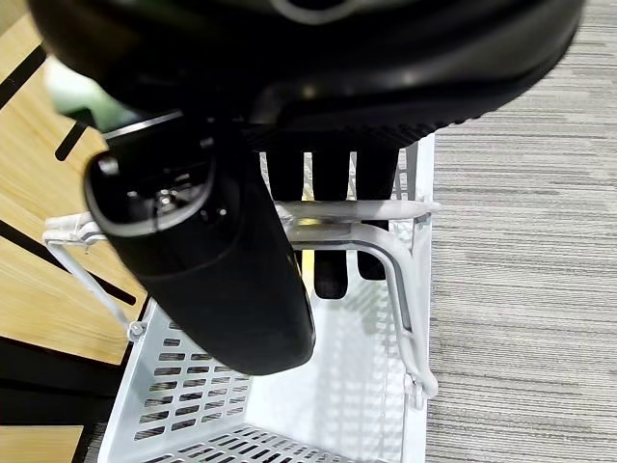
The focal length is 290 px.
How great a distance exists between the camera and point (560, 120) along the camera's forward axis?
0.863 metres

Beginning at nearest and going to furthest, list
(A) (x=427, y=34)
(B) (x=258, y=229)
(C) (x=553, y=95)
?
(A) (x=427, y=34)
(B) (x=258, y=229)
(C) (x=553, y=95)

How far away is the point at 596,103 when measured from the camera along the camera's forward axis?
0.886 meters

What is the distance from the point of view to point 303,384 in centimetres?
39.9

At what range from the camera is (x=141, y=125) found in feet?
0.175

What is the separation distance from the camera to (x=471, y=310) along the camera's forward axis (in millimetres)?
601

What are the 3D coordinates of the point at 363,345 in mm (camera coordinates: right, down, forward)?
(81, 153, 420)

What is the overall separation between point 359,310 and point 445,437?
11.27 inches

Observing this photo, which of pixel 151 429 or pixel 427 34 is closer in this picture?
pixel 427 34

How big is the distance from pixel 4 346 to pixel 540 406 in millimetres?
807

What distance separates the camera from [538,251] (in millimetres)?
655

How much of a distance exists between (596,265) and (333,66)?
0.851m

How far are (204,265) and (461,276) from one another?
68.9 centimetres

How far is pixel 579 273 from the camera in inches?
24.35

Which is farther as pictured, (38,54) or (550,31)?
(38,54)

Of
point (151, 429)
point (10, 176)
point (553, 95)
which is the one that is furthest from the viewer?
point (553, 95)

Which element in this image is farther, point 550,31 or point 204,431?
point 204,431

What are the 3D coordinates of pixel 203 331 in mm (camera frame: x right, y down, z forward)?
(-25, 22, 70)

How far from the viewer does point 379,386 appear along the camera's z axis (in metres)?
0.393

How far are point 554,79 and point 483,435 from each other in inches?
44.13

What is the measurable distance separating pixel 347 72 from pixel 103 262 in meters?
0.570

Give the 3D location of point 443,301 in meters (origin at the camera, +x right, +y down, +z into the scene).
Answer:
(0.288, 0.129, 0.616)

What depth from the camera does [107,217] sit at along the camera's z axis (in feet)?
0.176
